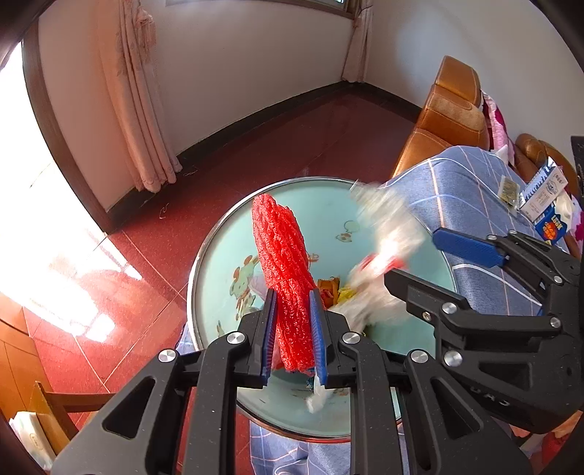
**Question:** Could you tell me how far apart the checked blanket seen at (471, 204) and the surface at (289, 119) really are?
**Answer:** 1514 mm.

**Question:** How far from the camera would you say the surface at (260, 148) is?
**Answer:** 1212 mm.

**Question:** Between the checked blanket seen at (471, 204) and the surface at (471, 310), what's closest to the camera?
**Answer:** The surface at (471, 310).

**Question:** Distance of the surface at (289, 119) from the lens?
**Answer:** 1458 mm.

**Question:** How far away does the surface at (314, 114) sit from the point where this was shot?
**Answer:** 1560 mm.

**Question:** Which one's nearer, the surface at (195, 305) or the surface at (322, 138)?
**Answer:** The surface at (195, 305).

